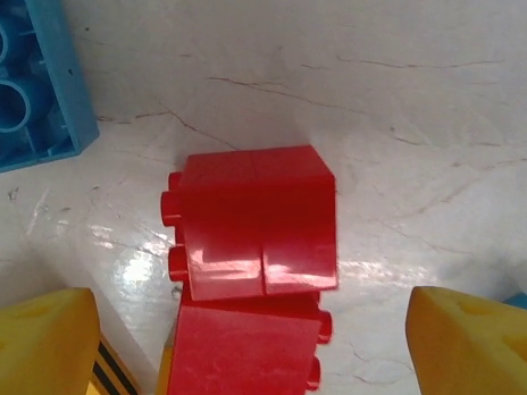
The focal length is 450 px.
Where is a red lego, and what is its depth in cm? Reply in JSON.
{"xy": [245, 351], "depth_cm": 11.8}
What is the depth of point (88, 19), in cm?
12.6
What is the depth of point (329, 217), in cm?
11.0
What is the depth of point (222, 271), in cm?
11.2
